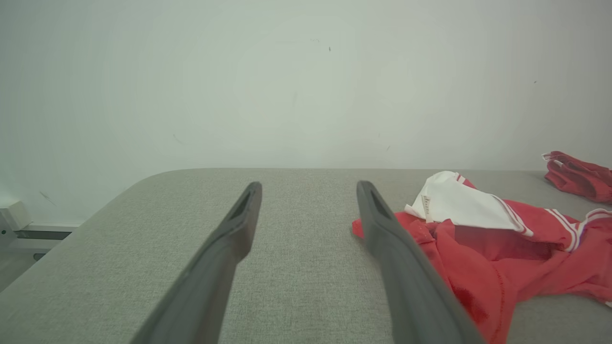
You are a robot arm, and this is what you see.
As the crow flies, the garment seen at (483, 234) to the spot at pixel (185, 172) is 52.3 cm.
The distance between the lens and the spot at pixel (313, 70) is 57.4 cm.
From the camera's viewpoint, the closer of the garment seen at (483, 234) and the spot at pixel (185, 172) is the garment seen at (483, 234).
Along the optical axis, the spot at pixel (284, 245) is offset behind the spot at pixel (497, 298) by 9.9 cm.
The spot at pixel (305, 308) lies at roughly 21.8 cm from the camera.
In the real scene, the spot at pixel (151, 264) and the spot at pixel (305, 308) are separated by 18.0 cm, point to point.
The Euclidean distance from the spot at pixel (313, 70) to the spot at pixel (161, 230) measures 48.1 cm.
